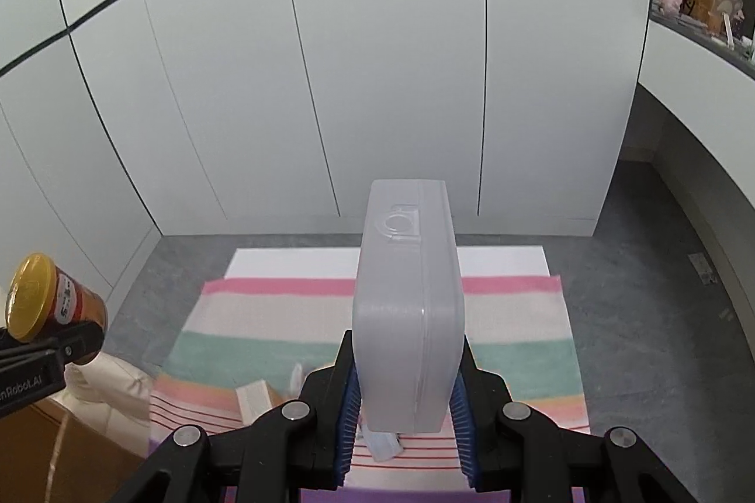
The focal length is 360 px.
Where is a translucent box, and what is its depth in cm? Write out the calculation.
Position in the image: (407, 314)
Endpoints: (353, 306), (464, 306)
Apparent span = 464 - 353 = 111 px
Actual span ≈ 2.8 cm
Distance from the camera = focal length * actual span / apparent span = 360 * 2.8 / 111 = 9.1 cm
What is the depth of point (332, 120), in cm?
96.7
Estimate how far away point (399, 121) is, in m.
0.95
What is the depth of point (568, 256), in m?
1.14
